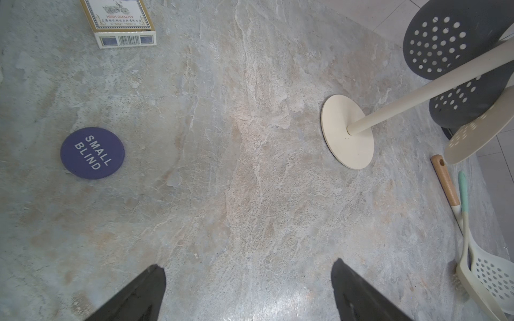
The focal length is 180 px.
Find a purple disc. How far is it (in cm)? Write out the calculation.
Pixel: (91, 148)
Endpoints: (92, 127), (92, 179)
Size in the image = 179 - 127 = 52 px
Actual size ≈ 4.7 cm
Depth = focal length × actual size / size in the image = 180 × 4.7 / 52 = 16.3 cm
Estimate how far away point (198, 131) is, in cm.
21.7
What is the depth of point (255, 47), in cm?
28.7
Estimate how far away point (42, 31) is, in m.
0.17
